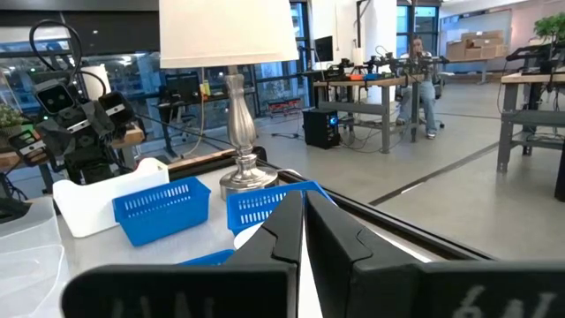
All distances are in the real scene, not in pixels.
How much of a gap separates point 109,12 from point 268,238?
4.367 metres

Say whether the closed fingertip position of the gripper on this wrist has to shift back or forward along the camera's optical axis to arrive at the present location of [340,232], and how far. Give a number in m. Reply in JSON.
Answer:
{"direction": "back", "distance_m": 0.038}

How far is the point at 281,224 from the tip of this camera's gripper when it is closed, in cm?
3.5

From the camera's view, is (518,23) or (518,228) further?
(518,23)

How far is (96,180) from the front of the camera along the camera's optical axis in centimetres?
63.4

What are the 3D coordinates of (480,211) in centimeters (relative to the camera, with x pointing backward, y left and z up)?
(-216.7, -151.9, -39.5)

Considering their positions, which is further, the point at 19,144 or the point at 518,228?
the point at 518,228

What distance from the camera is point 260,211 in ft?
1.520

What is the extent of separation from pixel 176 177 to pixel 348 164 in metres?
2.774

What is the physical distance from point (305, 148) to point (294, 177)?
11.243 feet

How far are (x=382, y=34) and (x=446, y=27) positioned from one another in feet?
4.519

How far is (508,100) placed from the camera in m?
2.676

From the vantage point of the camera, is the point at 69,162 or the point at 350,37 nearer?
the point at 69,162

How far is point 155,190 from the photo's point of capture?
0.538 m

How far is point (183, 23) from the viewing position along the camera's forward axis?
17.42 inches

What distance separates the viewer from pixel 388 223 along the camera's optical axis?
0.430m

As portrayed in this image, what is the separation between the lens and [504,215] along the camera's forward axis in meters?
2.098

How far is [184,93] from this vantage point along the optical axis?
4003 millimetres

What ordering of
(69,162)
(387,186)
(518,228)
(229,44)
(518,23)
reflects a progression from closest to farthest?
(229,44) → (69,162) → (518,228) → (387,186) → (518,23)

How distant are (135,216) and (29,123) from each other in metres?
0.233

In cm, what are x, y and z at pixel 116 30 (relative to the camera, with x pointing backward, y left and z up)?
(-352.6, 204.0, 159.6)

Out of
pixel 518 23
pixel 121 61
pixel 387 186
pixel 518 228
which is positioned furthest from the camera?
pixel 518 23

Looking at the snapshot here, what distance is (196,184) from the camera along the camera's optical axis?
533 millimetres

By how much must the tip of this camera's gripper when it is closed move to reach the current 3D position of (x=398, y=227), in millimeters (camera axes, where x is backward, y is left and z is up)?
(-305, -159, -80)

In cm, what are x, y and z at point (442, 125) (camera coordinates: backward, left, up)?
(-438.7, -248.1, 51.7)

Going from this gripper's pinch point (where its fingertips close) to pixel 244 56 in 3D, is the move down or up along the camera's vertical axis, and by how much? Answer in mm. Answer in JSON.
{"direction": "up", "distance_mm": 179}

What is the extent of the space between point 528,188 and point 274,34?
9.584 ft
